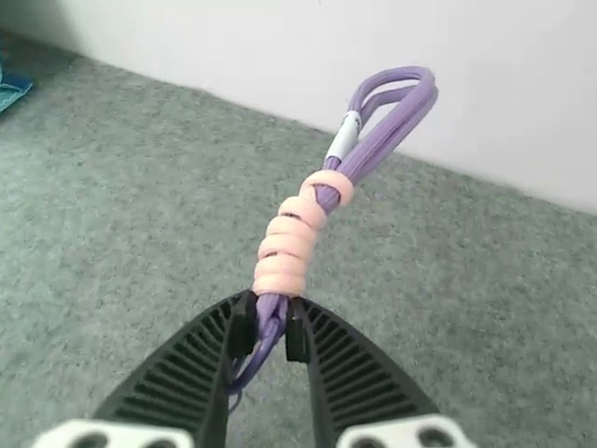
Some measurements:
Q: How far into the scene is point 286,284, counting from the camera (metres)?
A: The camera is 0.124m from point 286,284.
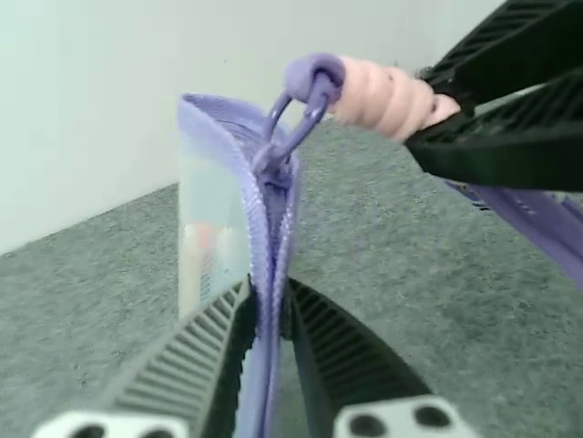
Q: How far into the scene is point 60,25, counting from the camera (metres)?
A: The camera is 0.393m from point 60,25.
